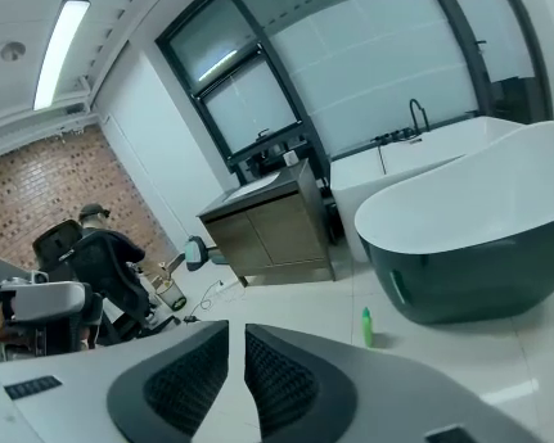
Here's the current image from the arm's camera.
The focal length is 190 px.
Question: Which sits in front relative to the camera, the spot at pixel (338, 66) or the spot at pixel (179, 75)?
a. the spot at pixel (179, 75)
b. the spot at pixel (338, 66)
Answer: b.

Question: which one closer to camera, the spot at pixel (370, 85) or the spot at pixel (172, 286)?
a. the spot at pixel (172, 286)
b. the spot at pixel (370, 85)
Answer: b.

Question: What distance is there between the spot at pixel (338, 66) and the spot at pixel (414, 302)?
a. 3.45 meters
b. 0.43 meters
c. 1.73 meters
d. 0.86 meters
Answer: c.

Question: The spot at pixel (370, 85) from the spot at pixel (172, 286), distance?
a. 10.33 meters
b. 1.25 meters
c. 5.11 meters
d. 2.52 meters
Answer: d.

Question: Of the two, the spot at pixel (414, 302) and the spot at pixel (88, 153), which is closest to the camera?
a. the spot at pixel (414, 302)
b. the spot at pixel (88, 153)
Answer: a.

